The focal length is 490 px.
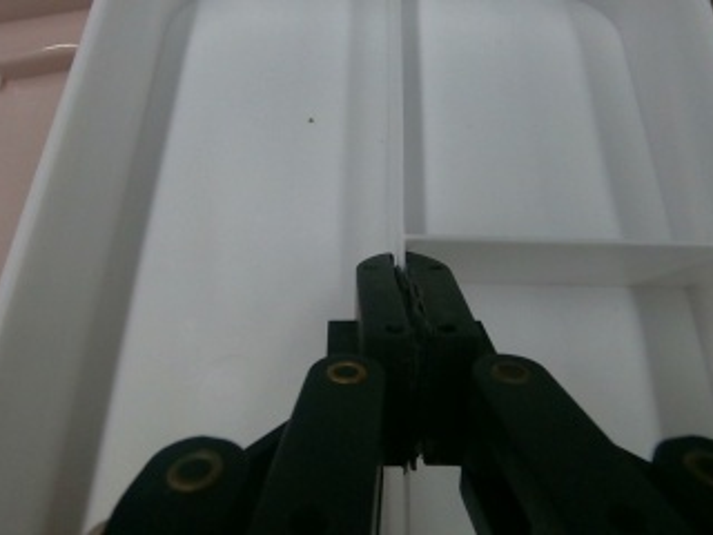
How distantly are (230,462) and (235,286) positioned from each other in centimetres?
11.8

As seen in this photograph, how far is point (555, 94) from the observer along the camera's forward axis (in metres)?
0.19

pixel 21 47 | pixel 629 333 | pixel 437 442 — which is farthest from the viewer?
pixel 21 47

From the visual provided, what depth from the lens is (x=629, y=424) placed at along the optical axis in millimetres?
149

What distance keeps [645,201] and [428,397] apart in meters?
0.14

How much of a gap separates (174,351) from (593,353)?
0.463 ft

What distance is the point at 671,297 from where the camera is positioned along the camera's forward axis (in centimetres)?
16.6

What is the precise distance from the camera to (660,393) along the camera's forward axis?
15.3 cm

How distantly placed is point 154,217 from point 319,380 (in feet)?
0.44

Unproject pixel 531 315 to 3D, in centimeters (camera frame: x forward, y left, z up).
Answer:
(16.7, -6.0, -1.6)

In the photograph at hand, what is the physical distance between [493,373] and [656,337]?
11.9cm

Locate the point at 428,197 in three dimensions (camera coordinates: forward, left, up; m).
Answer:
(0.181, -0.027, 0.026)

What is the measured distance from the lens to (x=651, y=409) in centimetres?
15.1

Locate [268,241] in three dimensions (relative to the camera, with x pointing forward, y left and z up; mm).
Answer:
(177, 32, 9)

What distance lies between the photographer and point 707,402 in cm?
15.0

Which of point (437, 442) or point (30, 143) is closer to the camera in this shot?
point (437, 442)

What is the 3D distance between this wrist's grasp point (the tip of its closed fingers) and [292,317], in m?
0.06

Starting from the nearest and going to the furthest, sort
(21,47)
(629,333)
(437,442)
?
(437,442) → (629,333) → (21,47)

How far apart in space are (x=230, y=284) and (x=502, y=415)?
126 millimetres

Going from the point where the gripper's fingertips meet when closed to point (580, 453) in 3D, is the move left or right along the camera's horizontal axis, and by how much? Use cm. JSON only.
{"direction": "right", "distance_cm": 1.9}

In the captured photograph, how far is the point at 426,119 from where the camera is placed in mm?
191

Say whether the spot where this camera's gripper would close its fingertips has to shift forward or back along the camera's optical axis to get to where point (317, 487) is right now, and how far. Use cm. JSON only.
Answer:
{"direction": "back", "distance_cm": 6.0}

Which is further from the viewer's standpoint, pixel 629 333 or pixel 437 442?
pixel 629 333

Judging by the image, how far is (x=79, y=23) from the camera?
0.587ft

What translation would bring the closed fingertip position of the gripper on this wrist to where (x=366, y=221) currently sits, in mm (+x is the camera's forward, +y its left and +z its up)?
(65, 4, 24)

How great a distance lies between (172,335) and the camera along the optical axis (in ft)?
0.55

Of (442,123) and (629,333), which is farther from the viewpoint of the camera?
(442,123)
